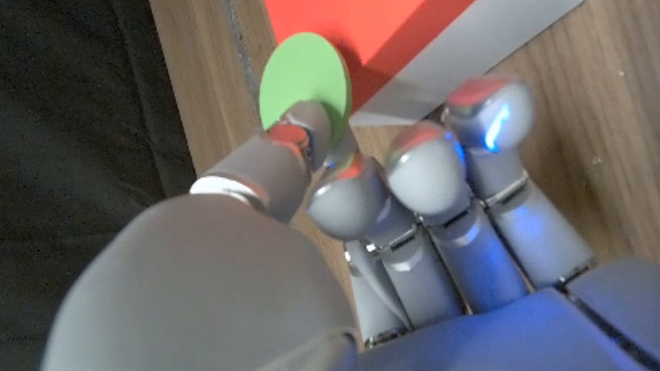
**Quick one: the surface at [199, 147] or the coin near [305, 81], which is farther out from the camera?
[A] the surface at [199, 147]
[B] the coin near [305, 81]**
A

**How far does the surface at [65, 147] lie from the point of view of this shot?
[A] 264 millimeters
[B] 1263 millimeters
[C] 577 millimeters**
C

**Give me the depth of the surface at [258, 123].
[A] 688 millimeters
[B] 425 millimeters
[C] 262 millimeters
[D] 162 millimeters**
B

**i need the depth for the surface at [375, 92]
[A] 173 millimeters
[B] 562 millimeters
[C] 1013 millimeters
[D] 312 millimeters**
A

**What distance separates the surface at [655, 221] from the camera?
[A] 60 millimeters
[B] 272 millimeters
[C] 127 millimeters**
C

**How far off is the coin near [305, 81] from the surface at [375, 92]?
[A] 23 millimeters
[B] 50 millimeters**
B

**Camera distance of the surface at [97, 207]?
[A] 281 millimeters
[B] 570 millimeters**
B

